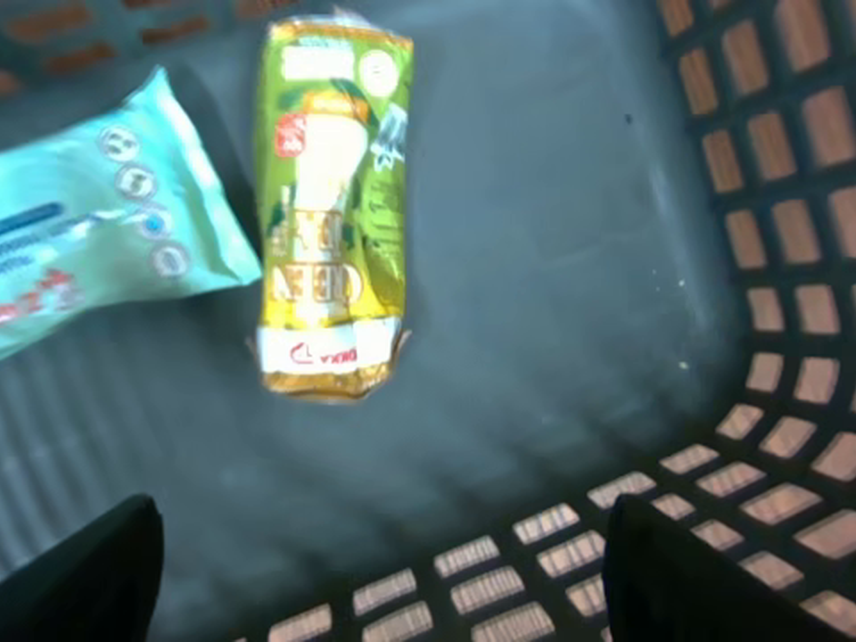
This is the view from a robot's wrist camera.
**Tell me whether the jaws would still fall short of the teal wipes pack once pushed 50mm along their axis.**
Yes.

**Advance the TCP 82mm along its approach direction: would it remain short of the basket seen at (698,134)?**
Yes.

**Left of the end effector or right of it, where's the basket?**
Right.

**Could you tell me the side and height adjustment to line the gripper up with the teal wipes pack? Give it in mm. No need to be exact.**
107mm to the left / 12mm up.

